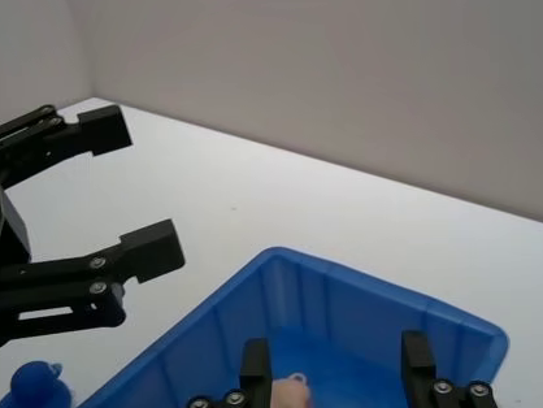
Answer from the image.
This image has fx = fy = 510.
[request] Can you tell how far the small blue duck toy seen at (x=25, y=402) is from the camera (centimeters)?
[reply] 33.7
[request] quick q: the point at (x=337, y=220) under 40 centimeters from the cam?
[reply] No
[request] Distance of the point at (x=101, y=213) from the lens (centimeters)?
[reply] 57.7
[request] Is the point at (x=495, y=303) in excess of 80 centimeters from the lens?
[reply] No
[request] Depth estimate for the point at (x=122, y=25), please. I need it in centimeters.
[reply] 75.6
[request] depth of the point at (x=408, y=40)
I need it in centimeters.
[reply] 48.8
